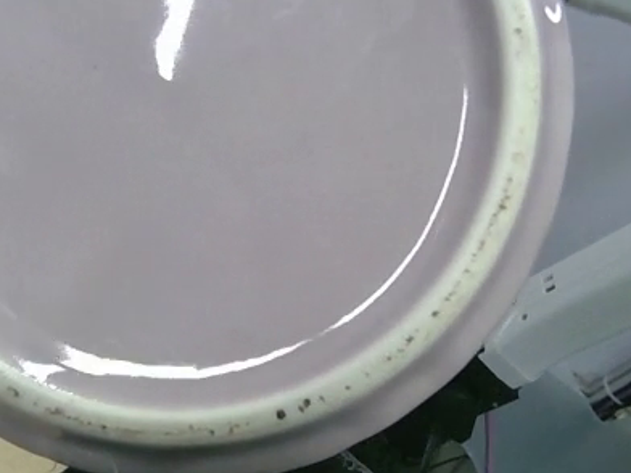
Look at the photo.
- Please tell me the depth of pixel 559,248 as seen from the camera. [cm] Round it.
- Approx. 77 cm.
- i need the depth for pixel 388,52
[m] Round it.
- Approx. 0.08 m.
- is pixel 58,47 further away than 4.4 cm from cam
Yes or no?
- Yes.
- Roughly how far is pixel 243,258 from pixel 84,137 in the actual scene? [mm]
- Approx. 26 mm.
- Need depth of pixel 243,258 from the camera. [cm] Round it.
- Approx. 8 cm.
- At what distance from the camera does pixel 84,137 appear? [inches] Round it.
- Approx. 3 in.
